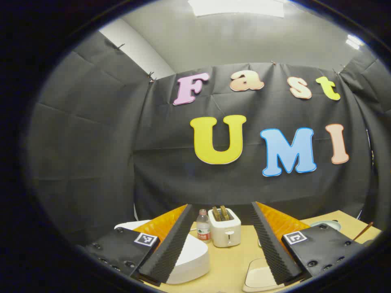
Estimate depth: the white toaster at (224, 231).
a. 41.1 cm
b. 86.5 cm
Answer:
a
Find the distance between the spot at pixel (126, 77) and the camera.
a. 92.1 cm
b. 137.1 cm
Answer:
a
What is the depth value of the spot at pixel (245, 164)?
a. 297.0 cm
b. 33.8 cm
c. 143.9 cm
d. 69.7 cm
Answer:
d
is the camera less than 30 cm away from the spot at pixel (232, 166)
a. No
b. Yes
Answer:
a
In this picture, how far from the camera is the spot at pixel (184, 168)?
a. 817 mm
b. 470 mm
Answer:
a
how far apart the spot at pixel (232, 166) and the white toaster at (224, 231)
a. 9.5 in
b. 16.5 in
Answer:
b
